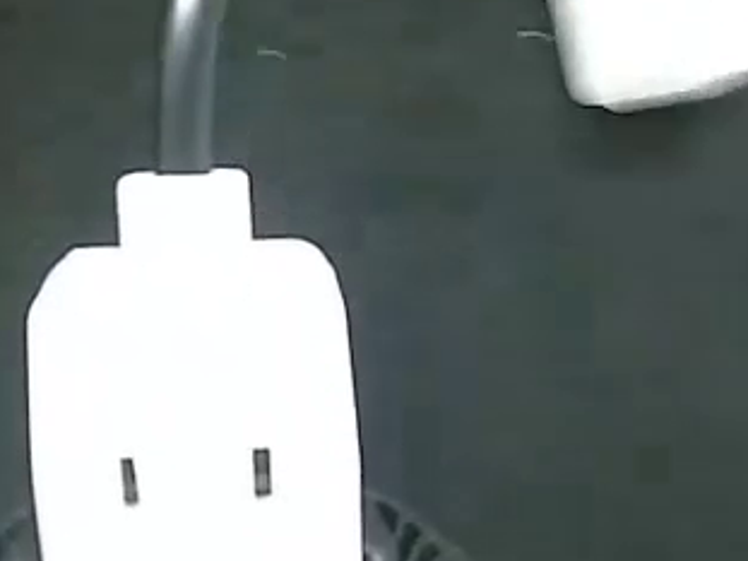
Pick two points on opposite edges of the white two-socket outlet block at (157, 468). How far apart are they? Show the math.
True span: about 3.4 cm
Endpoints: (31, 477), (360, 456)
Span in the image = sqrt((360 - 31)^2 + (477 - 456)^2) = 330 px
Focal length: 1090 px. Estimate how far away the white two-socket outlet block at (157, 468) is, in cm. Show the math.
Distance from the camera = focal length * true span / span in the image = 1090 * 3.4 / 330 = 11.2 cm
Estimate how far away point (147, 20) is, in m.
0.188
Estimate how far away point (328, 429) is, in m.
0.114
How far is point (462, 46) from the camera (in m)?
0.202
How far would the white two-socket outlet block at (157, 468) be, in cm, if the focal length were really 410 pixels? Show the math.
Distance from the camera = focal length * true span / span in the image = 410 * 3.4 / 330 = 4.2 cm
